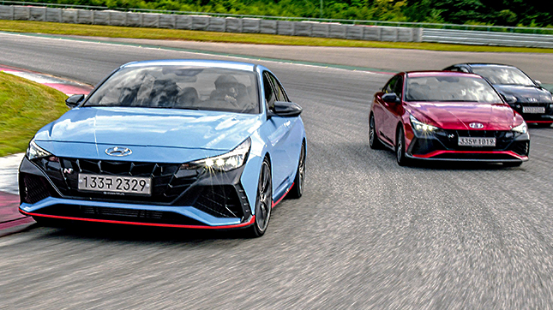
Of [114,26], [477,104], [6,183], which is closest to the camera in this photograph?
[6,183]

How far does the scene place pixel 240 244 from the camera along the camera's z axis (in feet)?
18.9

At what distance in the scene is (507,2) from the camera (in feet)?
184

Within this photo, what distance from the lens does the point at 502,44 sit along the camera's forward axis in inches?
1640

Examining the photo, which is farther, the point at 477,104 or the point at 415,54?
the point at 415,54

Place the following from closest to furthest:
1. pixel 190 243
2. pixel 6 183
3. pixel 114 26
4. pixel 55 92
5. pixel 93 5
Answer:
1. pixel 190 243
2. pixel 6 183
3. pixel 55 92
4. pixel 114 26
5. pixel 93 5

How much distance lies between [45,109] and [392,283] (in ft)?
36.4

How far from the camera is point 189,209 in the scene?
5441 mm

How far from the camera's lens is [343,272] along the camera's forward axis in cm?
504

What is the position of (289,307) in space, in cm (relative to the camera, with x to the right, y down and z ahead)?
(7, 87, 424)

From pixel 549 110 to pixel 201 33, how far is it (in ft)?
92.1

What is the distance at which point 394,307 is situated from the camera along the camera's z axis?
4.32m

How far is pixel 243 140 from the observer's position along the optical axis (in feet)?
18.9

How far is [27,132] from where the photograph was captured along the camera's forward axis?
11746mm

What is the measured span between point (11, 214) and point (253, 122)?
219cm

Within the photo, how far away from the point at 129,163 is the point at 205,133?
70cm

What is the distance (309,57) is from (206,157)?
1089 inches

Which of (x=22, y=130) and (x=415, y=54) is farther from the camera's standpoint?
(x=415, y=54)

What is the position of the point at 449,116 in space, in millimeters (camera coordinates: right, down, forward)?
(2486, -548, 10673)

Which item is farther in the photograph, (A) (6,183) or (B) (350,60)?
(B) (350,60)

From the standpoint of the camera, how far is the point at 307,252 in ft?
18.4

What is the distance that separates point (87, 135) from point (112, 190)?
579mm

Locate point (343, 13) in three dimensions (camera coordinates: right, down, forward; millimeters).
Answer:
(5064, -10743, 56297)
